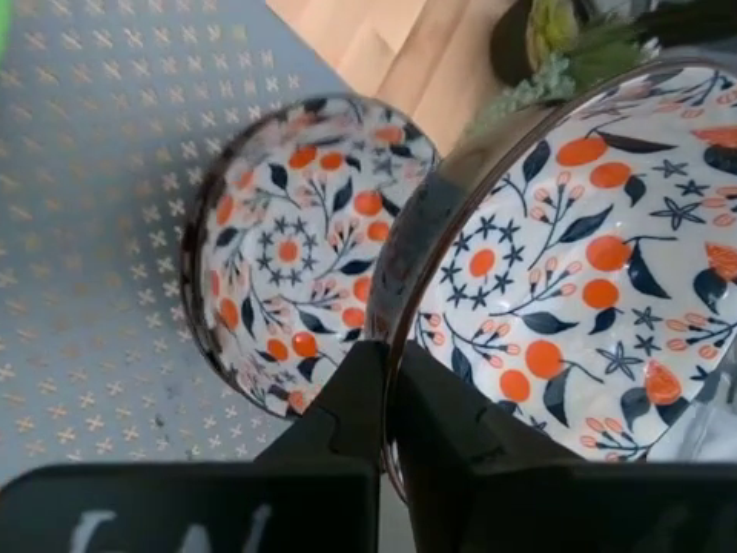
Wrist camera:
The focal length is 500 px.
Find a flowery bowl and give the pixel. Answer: (585, 263)
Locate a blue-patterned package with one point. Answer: no blue-patterned package in this image
